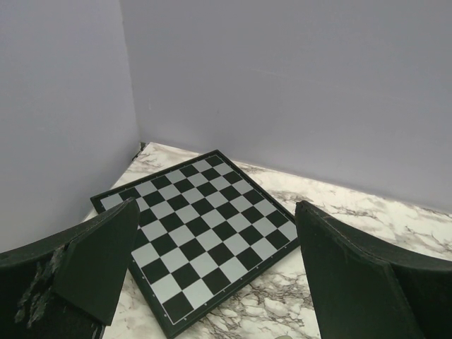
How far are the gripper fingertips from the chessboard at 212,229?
It measures 38.0 centimetres.
